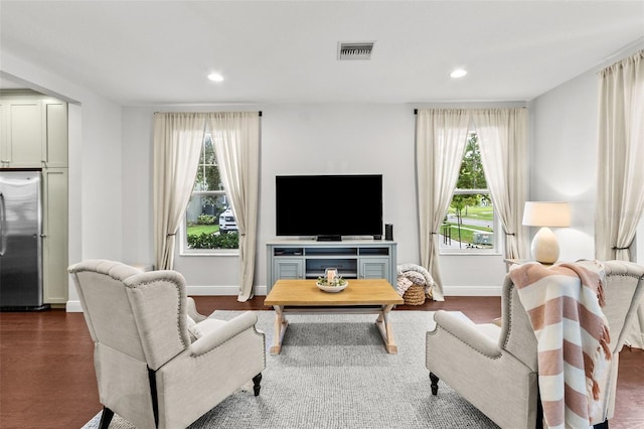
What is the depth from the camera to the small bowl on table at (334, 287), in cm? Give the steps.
Edges: (315, 284), (348, 284)
True span across the view ≈ 29.6 cm
Span in the image = 348 - 315 = 33 px
Focal length ≈ 310 px
Depth = focal length * true span / span in the image = 310 * 29.6 / 33 = 278.1 cm
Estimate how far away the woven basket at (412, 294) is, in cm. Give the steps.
Edges: (402, 296), (426, 296)
True span across the view ≈ 30.1 cm
Span in the image = 426 - 402 = 24 px
Depth = focal length * true span / span in the image = 310 * 30.1 / 24 = 388.8 cm
